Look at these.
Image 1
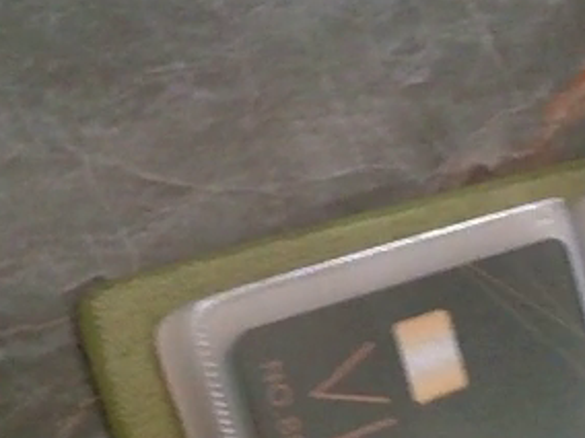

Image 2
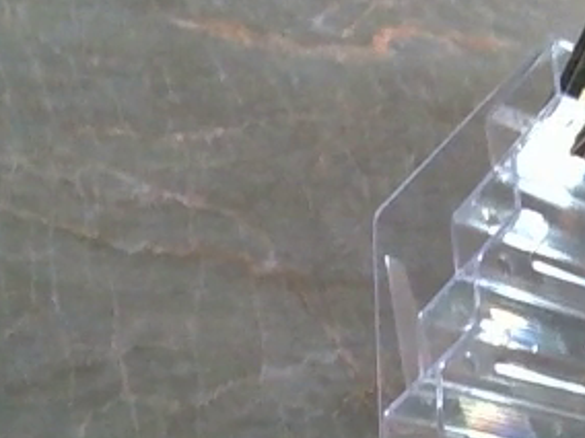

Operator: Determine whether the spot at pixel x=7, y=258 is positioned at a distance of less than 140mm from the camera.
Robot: No.
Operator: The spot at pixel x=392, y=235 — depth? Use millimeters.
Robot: The camera is 288mm from the spot at pixel x=392, y=235.
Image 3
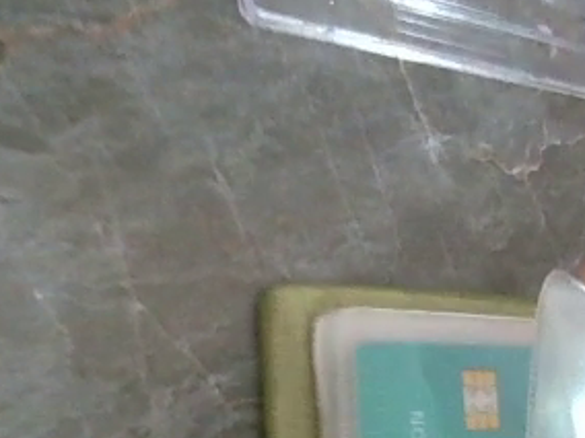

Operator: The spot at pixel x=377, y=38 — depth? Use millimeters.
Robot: 167mm.
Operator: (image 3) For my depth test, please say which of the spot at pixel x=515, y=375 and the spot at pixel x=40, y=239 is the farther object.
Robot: My answer is the spot at pixel x=515, y=375.
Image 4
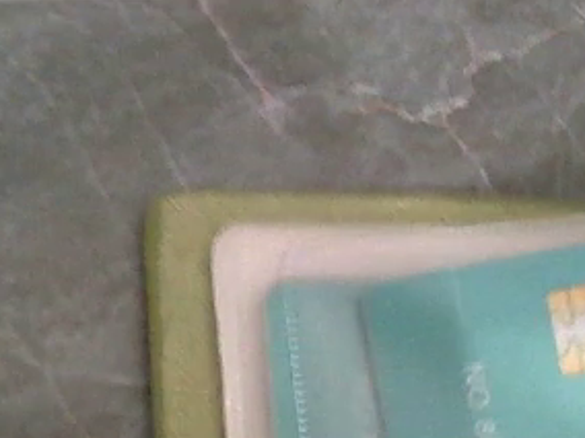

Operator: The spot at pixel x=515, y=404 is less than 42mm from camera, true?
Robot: No.
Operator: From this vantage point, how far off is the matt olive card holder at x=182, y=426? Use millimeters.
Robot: That's 97mm.
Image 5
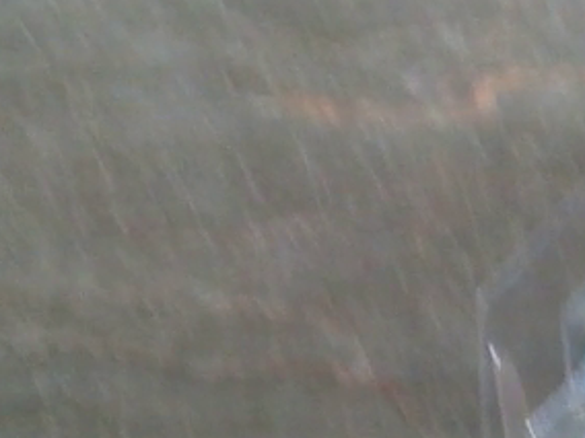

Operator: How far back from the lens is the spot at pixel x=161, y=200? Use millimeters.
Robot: The spot at pixel x=161, y=200 sits about 252mm away.
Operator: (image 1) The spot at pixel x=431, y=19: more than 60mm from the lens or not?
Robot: Yes.
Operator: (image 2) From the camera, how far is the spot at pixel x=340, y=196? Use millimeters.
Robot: The camera is 299mm from the spot at pixel x=340, y=196.
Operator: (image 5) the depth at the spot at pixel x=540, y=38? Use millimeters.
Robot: Around 358mm.
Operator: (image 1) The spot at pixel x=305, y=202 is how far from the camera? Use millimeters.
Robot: 115mm, roughly.
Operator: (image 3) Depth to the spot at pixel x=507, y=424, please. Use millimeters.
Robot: The camera is 147mm from the spot at pixel x=507, y=424.
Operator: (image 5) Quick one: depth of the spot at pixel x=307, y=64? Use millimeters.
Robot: It's about 304mm away.
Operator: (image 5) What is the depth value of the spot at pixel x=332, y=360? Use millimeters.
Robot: 237mm from the camera.
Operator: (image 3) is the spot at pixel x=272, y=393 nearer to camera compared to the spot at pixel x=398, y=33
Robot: Yes.
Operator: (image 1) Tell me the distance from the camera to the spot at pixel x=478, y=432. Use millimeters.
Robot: Roughly 108mm.
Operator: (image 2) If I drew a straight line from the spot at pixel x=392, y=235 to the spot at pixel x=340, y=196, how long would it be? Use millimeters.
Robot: About 25mm, straight-line.
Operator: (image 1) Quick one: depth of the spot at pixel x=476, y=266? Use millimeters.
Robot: Estimated at 113mm.
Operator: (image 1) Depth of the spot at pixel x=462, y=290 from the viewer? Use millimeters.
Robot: I'd say 111mm.
